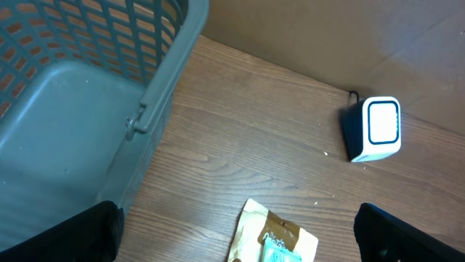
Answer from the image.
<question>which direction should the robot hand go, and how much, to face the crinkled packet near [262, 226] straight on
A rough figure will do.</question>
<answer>51 millimeters to the right, then 261 millimeters down</answer>
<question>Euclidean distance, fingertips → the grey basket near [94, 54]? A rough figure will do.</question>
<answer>404 millimeters</answer>
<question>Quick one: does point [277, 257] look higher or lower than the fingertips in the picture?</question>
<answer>lower</answer>
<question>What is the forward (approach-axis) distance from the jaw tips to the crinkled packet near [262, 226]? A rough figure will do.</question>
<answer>229 millimeters</answer>
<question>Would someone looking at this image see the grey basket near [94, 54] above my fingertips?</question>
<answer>yes</answer>
